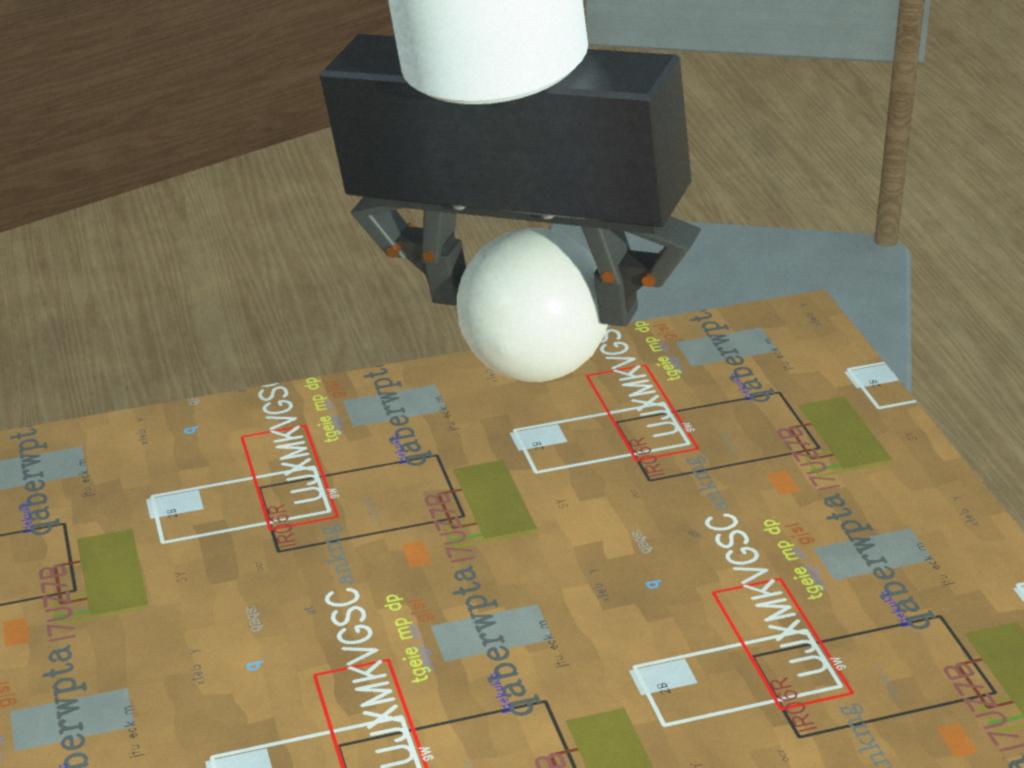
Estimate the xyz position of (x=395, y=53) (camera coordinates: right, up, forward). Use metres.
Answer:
(-0.040, 0.115, 0.677)

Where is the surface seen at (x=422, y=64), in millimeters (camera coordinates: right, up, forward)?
(-29, 104, 637)

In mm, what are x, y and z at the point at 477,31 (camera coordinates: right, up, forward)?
(-11, 112, 620)

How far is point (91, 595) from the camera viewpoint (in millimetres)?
1088

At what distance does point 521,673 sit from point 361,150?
0.420 m

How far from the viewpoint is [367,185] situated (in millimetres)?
696

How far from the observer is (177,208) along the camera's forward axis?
338.7 cm

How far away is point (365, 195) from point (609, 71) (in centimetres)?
10.7

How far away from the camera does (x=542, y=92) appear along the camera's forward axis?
64.3cm

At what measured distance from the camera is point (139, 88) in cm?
335.6

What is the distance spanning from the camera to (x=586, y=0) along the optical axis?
2.240 metres

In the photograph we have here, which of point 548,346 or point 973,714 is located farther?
point 973,714

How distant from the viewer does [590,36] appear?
226.5cm

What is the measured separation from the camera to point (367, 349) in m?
3.010

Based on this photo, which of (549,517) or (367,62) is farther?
(549,517)

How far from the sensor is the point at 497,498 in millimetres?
1156

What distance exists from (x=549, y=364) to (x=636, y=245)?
1661 mm

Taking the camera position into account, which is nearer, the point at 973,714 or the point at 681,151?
the point at 681,151

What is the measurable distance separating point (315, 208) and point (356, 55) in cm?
272.1

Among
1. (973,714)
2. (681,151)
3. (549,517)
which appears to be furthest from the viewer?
(549,517)

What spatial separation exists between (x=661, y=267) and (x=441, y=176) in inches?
3.27

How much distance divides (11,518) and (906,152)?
1.401 metres

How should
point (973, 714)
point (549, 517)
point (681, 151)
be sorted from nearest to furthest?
point (681, 151) → point (973, 714) → point (549, 517)
